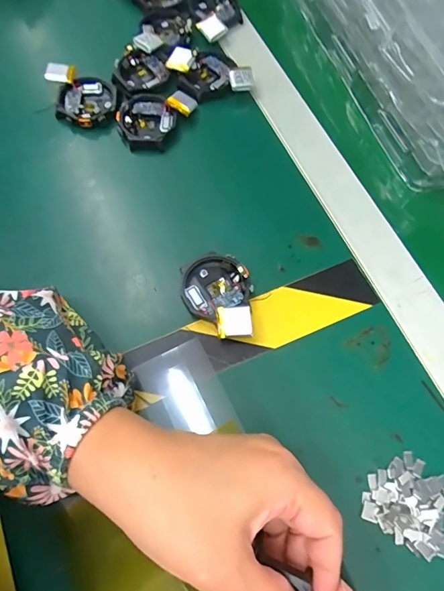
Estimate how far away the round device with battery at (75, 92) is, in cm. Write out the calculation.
Endpoints: (47, 65), (113, 115)
True size ≈ 7.2 cm
Size in the image = √((113 − 47)² + (115 − 65)²) = 83 px
Focal length ≈ 400 px
Distance from the camera = focal length × true size / size in the image = 400 × 7.2 / 83 = 34.7 cm
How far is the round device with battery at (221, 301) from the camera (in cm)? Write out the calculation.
Endpoints: (221, 255), (221, 338)
True size ≈ 5.9 cm
Size in the image = 338 − 255 = 83 px
Distance from the camera = focal length × true size / size in the image = 400 × 5.9 / 83 = 28.4 cm
